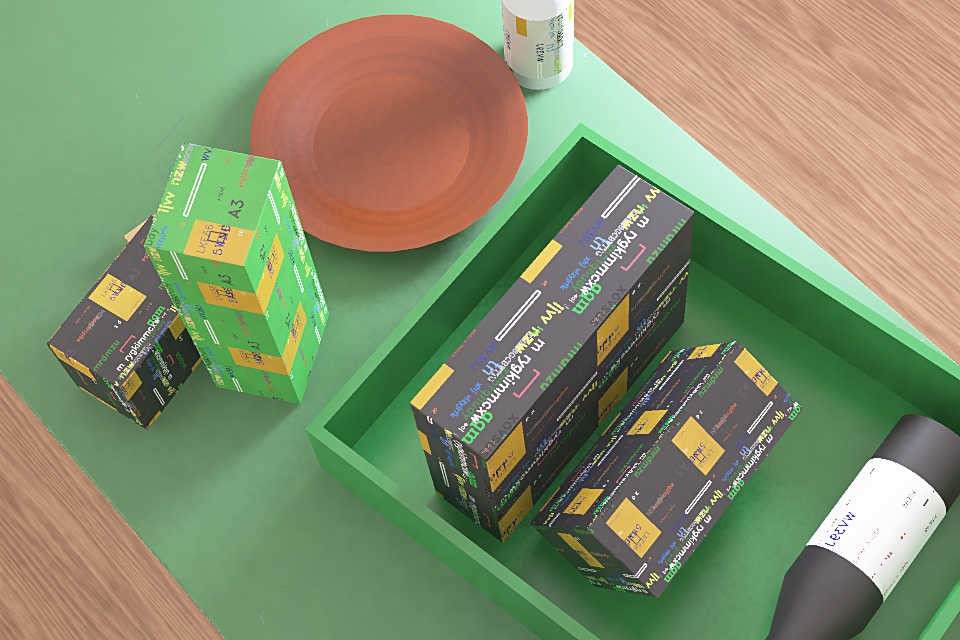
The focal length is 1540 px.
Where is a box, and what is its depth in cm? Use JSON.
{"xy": [667, 468], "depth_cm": 96.5}
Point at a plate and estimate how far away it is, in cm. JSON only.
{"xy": [392, 131], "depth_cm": 120.2}
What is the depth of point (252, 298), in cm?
95.6
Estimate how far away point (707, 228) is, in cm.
108.8
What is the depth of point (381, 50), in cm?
122.5
